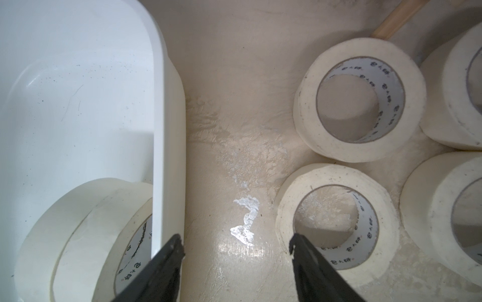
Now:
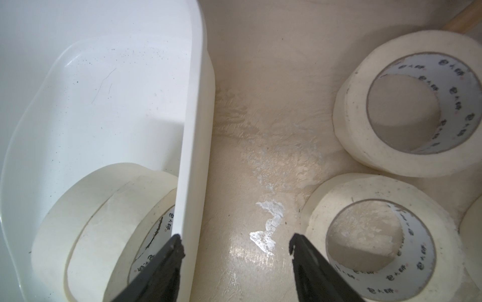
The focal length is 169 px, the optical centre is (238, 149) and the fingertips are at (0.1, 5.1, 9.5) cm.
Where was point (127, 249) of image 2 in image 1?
[110, 258]
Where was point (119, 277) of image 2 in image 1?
[105, 285]
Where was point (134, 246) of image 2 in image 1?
[117, 254]
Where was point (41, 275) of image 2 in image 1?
[26, 296]
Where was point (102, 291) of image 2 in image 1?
[89, 299]
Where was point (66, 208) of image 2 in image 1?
[45, 229]
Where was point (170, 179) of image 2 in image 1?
[147, 188]
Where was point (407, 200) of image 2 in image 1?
[354, 183]
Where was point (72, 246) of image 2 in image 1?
[56, 263]
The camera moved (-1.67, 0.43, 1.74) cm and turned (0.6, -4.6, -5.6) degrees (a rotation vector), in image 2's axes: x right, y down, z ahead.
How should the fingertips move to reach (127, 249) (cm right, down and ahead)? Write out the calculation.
Same point in image 1: (110, 258)
Lens distortion: small
With the camera's turn undone = (110, 258) rotated by (-0.6, 4.6, 5.6) degrees = (120, 242)
Disparity in x = 120 - 127 = -7 px, too small to triangulate
Depth: about 11.6 cm
Right of the camera: about -7.6 cm
Down from the camera: about 6.4 cm
Offset = (right, down, depth) - fingertips = (-7.6, 6.4, 11.6) - (0.1, 5.1, 9.5) = (-7.7, 1.3, 2.1) cm
Between the fingers? no
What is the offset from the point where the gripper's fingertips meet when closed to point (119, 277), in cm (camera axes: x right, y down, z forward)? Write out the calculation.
Same point in image 1: (105, 285)
Lens distortion: small, but non-square pixels can throw off triangulation
Depth: about 11.7 cm
Right of the camera: about -8.3 cm
Down from the camera: about 8.3 cm
Offset = (right, down, depth) - fingertips = (-8.3, 8.3, 11.7) - (0.1, 5.1, 9.5) = (-8.4, 3.2, 2.2) cm
Between the fingers? no
